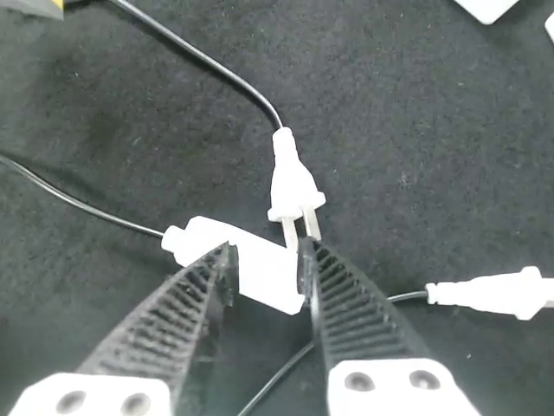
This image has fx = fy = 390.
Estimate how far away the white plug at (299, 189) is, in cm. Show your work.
True size ≈ 2.0 cm
Opposite edges: (271, 187), (317, 191)
Size in the image = √((317 − 271)² + (191 − 187)²) = 46 px
Distance = focal length × true size ÷ size in the image = 390 × 2.0 ÷ 46 = 17.0 cm
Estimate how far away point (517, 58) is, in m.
0.18
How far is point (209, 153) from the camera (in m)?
0.18
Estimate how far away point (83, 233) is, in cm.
17.1
